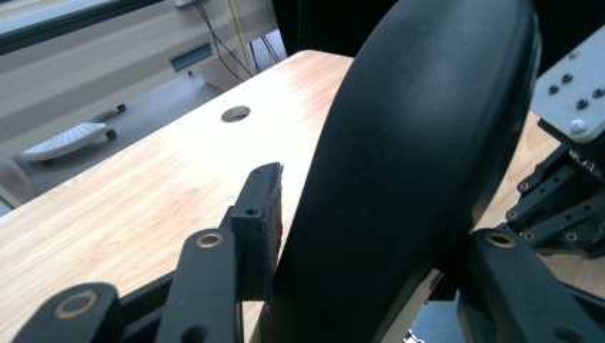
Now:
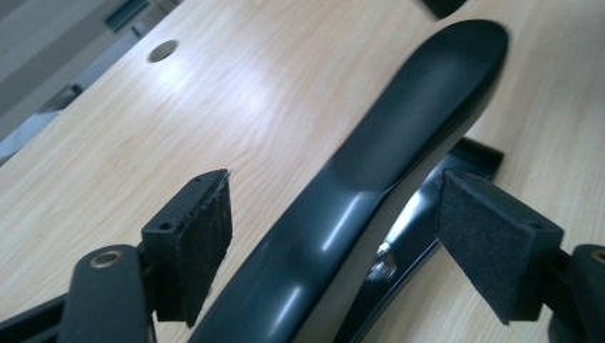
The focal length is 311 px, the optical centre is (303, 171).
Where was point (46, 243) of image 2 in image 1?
[99, 270]
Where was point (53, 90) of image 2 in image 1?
[105, 108]
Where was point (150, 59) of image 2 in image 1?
[222, 118]
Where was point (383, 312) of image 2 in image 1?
out of view
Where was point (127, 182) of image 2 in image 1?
[187, 231]
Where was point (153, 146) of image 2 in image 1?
[217, 202]
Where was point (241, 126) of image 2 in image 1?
hidden
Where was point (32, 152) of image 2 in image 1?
[98, 175]
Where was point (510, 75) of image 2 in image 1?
hidden
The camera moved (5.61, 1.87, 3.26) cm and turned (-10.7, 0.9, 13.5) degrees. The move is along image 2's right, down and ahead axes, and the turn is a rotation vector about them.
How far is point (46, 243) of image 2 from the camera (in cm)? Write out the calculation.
In image 1: (99, 270)
Lens distortion: small
With the camera's turn undone = (99, 270) rotated by (10.7, -0.9, -13.5) degrees = (124, 253)
Disparity in x = 124 − 46 = 78 px
Pixels from centre = 124 − 303 = -179 px
Depth = (focal length × move right − pixels from centre × move ahead) / disparity = (311 × 5.61 − (-179) × 3.26) / 78 = (1744.71 − (-583.54)) / 78 = 2328.25 / 78 = 29.8 cm
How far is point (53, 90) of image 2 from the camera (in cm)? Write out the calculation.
In image 1: (105, 108)
Lens distortion: small
With the camera's turn undone = (105, 108) rotated by (10.7, -0.9, -13.5) degrees = (73, 97)
Disparity in x = 73 − 53 = 20 px
Pixels from centre = 73 − 303 = -230 px
Depth = (focal length × move right − pixels from centre × move ahead) / disparity = (311 × 5.61 − (-230) × 3.26) / 20 = (1744.71 − (-749.8)) / 20 = 2494.51 / 20 = 124.7 cm
